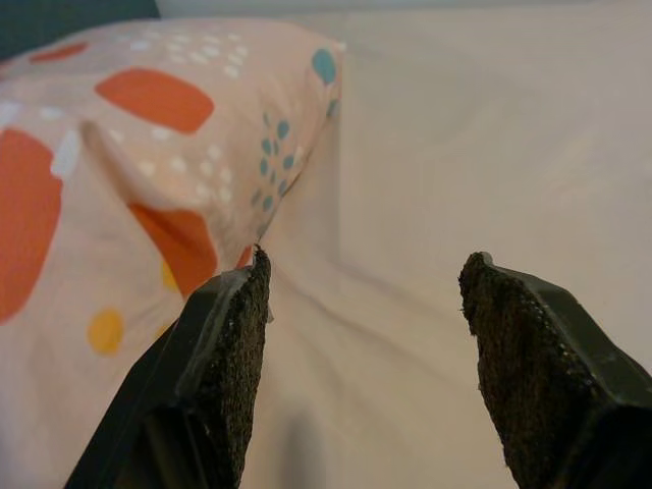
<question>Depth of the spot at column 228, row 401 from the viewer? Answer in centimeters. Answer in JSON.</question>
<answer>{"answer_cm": 7.0}</answer>
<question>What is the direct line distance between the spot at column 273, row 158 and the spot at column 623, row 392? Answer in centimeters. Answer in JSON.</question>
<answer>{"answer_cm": 28.2}</answer>
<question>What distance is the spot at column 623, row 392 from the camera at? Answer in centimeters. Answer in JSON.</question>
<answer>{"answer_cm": 5.8}</answer>
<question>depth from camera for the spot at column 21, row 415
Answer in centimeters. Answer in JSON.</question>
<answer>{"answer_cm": 11.6}</answer>
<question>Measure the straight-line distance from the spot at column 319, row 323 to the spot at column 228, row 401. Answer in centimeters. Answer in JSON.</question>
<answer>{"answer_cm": 21.2}</answer>
